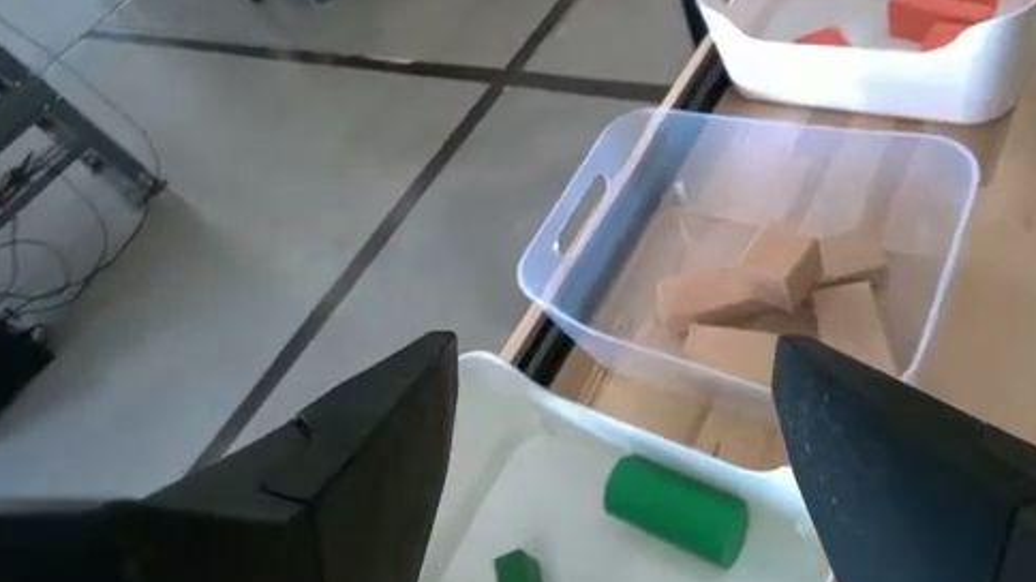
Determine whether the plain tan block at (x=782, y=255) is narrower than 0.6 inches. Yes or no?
no
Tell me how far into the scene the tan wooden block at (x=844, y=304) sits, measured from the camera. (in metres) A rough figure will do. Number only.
0.36
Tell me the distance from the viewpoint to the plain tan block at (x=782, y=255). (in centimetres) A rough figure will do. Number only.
35
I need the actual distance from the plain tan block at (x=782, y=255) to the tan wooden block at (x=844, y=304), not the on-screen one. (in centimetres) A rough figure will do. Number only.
4
